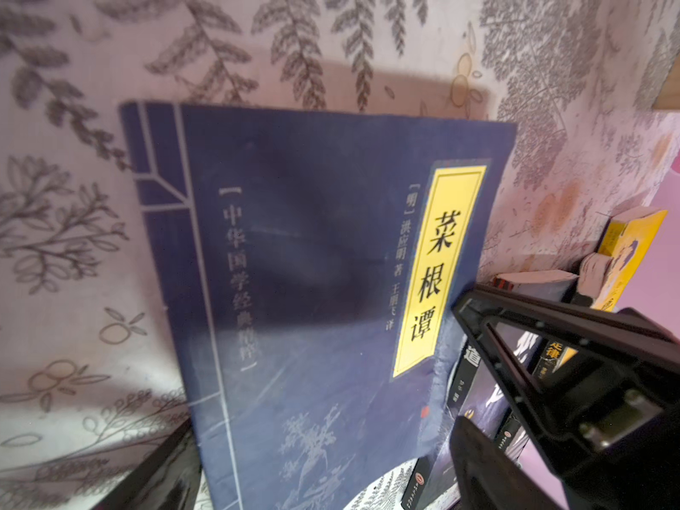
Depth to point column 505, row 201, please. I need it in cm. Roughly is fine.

16 cm

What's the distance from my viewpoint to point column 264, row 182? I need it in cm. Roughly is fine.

7 cm

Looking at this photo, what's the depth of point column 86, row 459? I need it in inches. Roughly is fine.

3 in

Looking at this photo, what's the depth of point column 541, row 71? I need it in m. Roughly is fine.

0.14 m

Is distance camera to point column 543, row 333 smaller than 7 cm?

No

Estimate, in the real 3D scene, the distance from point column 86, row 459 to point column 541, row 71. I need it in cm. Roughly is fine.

22 cm

